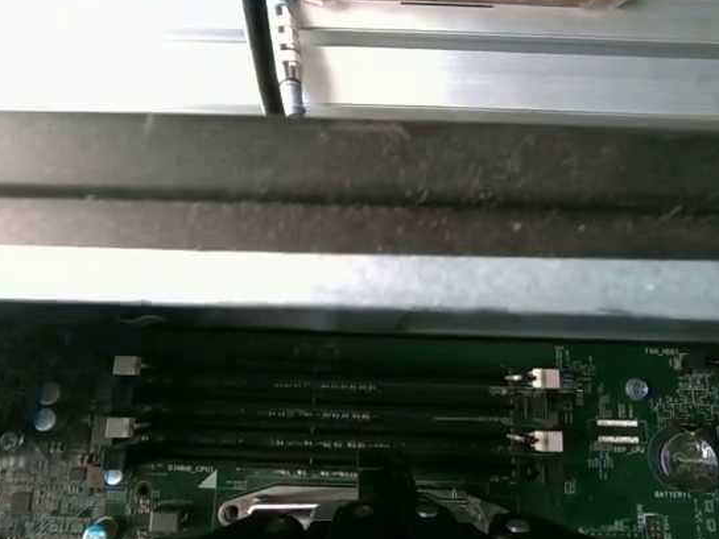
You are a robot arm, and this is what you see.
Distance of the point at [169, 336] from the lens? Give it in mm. It's roughly 194 millimetres from the lens.
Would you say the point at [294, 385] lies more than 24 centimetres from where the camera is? No.
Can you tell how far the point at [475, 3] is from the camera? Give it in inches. Depth: 9.8 inches.
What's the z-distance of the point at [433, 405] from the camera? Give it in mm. 189 millimetres, roughly.
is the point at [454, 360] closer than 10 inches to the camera Yes.
